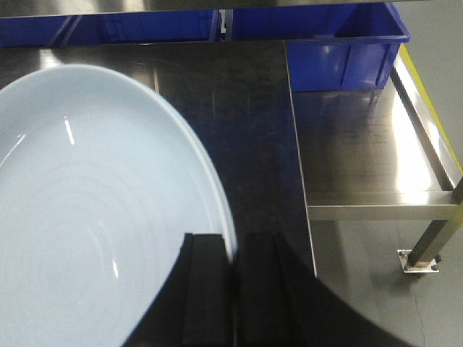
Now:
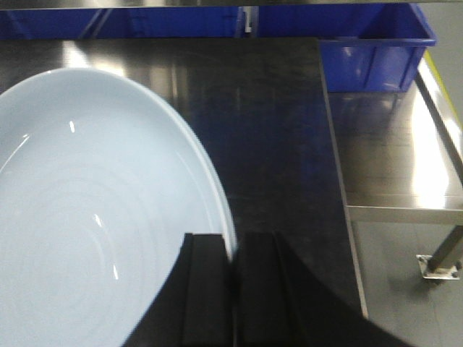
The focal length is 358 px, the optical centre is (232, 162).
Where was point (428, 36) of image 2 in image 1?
[402, 33]
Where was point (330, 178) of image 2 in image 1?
[292, 186]
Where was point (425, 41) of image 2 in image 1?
[399, 38]
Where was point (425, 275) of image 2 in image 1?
[405, 270]
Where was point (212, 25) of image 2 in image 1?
[187, 26]
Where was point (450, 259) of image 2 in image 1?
[429, 253]
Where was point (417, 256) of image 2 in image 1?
[398, 251]
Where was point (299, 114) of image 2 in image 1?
[264, 120]
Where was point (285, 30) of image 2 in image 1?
[262, 30]
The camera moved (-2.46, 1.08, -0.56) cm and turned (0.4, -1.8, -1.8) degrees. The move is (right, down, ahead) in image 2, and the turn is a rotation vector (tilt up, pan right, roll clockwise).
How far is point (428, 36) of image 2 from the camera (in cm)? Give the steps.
Match in image 1: (402, 33)
Lens distortion: small
With the camera's turn undone = (402, 33) rotated by (-0.4, 1.8, 1.8) degrees = (420, 39)
Shift in x = 420 − 428 = -8 px, too small to triangulate
Estimated depth ≈ 97.7 cm
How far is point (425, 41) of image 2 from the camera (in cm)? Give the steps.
Match in image 1: (399, 38)
Lens distortion: small
With the camera's turn undone = (399, 38) rotated by (-0.4, 1.8, 1.8) degrees = (416, 44)
Shift in x = 416 − 425 = -9 px, too small to triangulate
Estimated depth ≈ 96.1 cm
